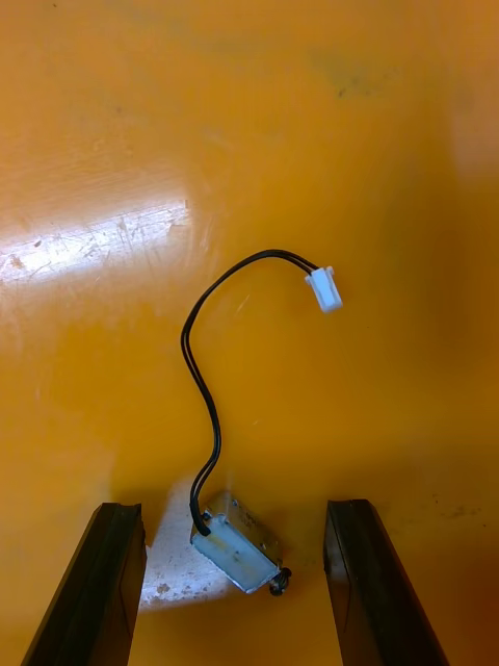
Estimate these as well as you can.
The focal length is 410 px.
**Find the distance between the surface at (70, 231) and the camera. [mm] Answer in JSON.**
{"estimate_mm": 89}

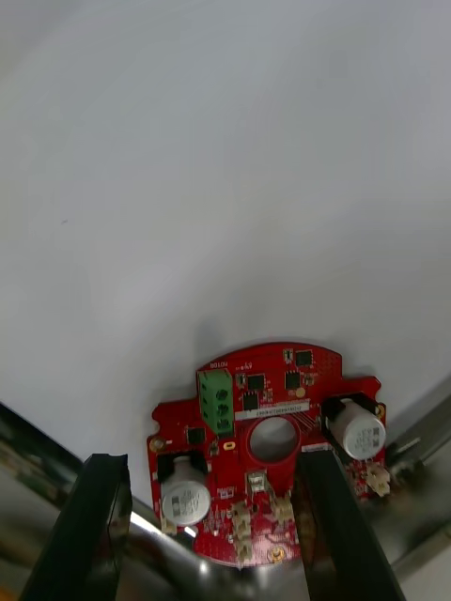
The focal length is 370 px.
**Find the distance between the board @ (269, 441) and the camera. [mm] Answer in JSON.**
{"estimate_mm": 139}

